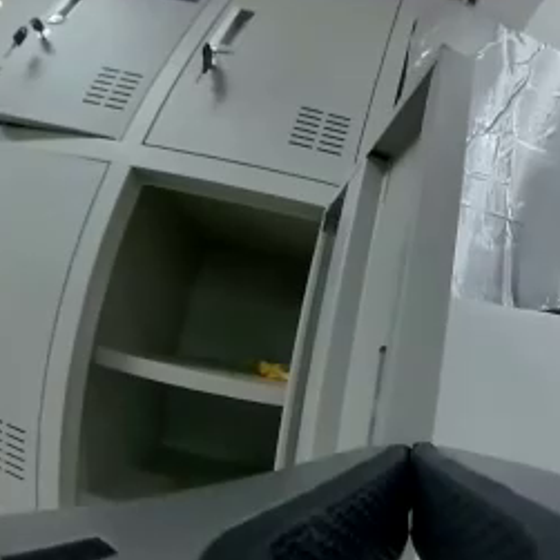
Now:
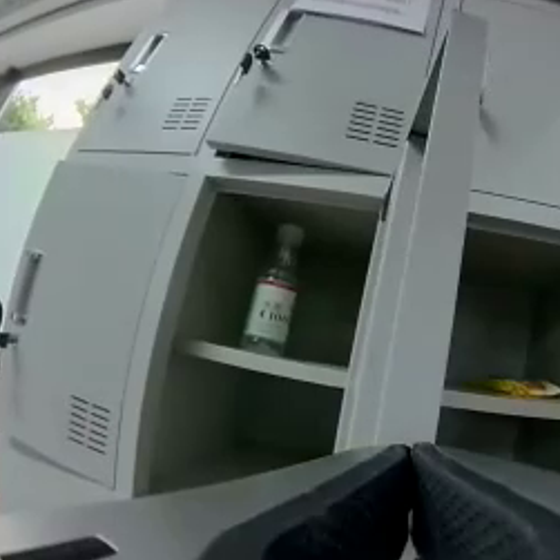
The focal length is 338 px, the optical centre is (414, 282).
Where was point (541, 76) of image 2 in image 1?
[304, 39]
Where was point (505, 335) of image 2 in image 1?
hidden
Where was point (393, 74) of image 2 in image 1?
[149, 40]
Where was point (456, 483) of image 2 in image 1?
on the gripper
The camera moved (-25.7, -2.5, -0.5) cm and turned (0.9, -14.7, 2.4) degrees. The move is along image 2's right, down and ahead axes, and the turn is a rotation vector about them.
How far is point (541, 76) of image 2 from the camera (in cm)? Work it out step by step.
Same point in image 1: (304, 39)
Lens distortion: too large to triangulate
Depth ~ 46.1 cm
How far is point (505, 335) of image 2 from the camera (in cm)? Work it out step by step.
Same point in image 1: hidden, so can't triangulate
Depth ~ 75.3 cm
